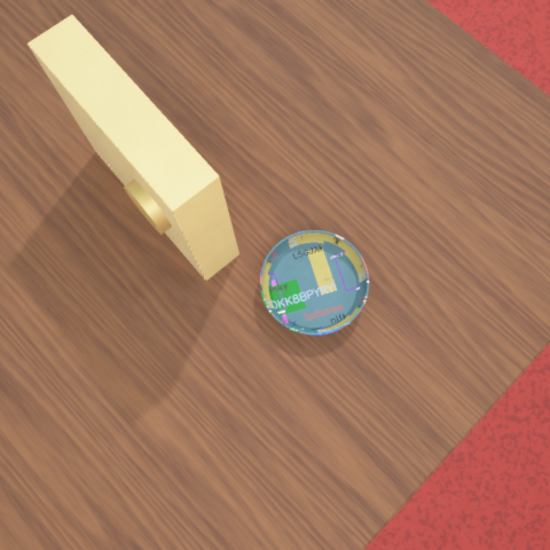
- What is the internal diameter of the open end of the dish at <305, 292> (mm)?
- 90 mm
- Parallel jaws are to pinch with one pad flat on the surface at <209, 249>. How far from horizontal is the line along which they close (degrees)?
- 0 deg
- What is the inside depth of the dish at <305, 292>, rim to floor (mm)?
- 15 mm
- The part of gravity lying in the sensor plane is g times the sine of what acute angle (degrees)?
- 17 deg
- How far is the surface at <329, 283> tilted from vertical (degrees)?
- 90 deg
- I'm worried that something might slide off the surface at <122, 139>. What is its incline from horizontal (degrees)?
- 1 deg
